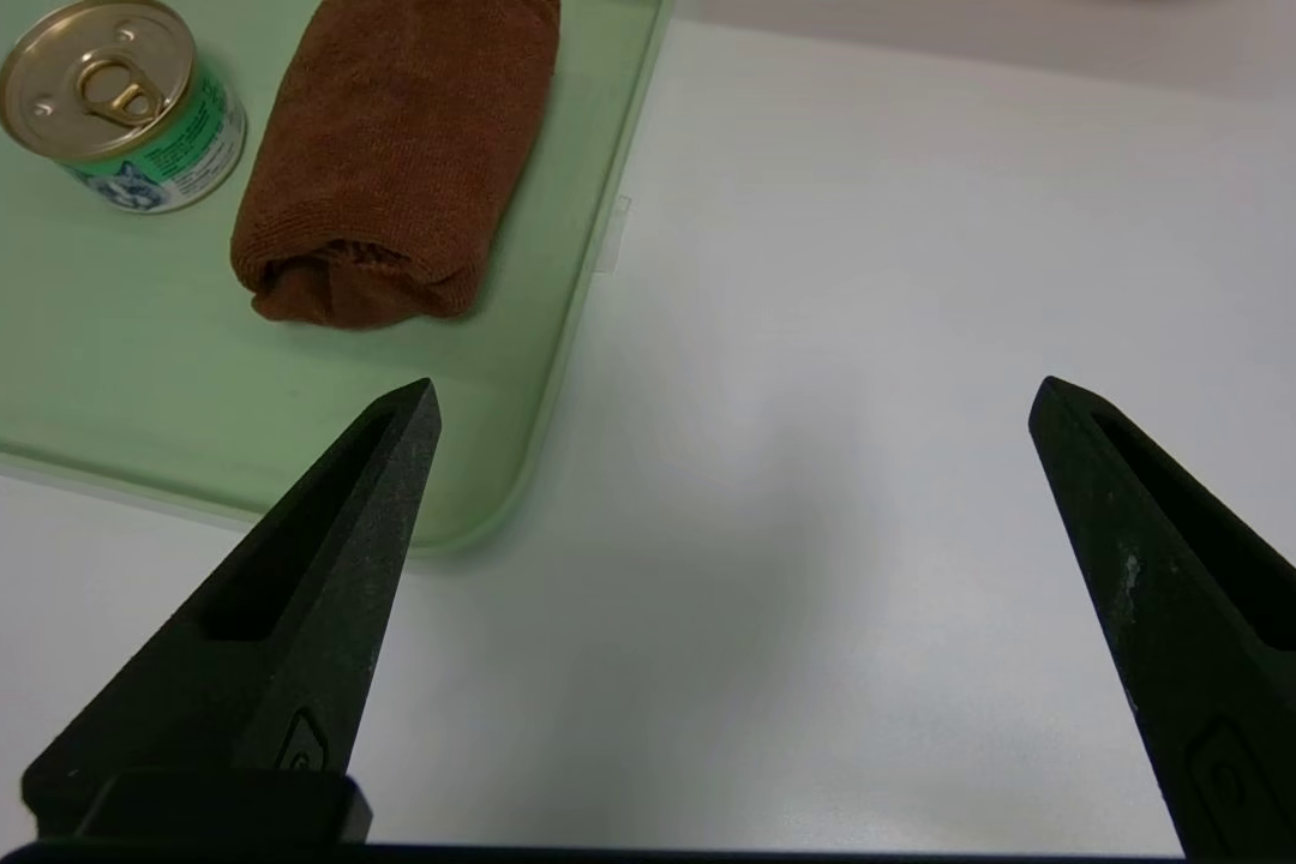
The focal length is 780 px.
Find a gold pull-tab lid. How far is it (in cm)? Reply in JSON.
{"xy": [133, 109], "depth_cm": 25.2}
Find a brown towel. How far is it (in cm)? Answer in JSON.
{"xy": [405, 118], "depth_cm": 21.1}
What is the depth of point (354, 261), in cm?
22.4
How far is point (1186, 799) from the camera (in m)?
0.08
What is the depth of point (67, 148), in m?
0.25
